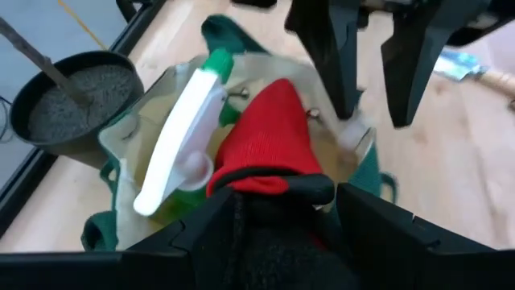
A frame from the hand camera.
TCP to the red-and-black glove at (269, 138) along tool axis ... 2.0 centimetres
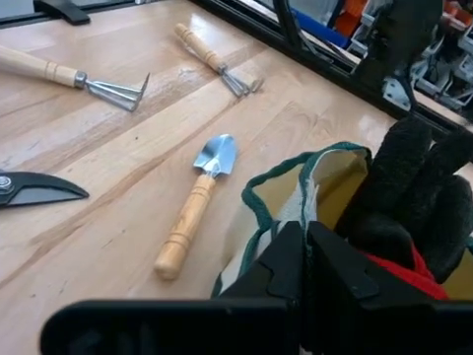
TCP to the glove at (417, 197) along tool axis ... 4.0 centimetres
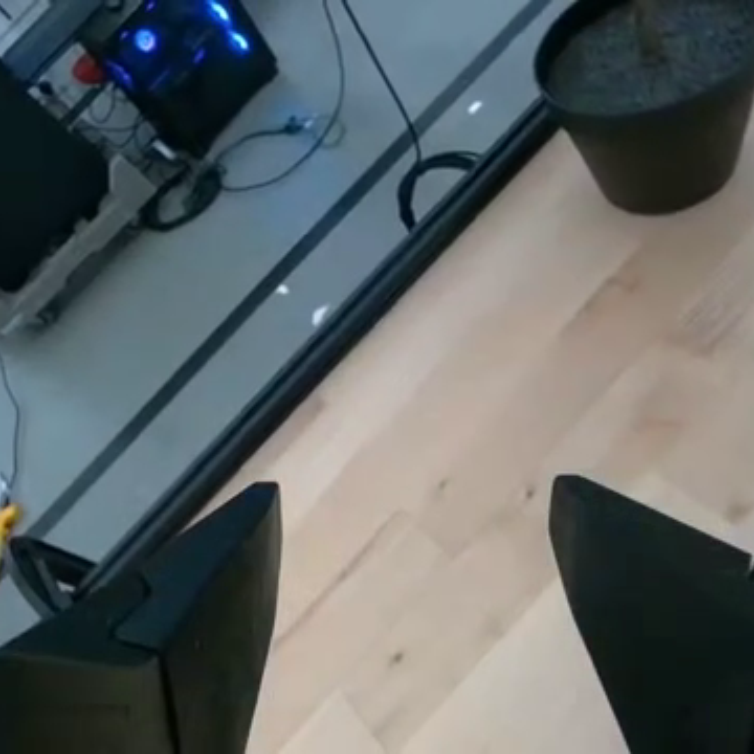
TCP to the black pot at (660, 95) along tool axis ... 28.6 centimetres
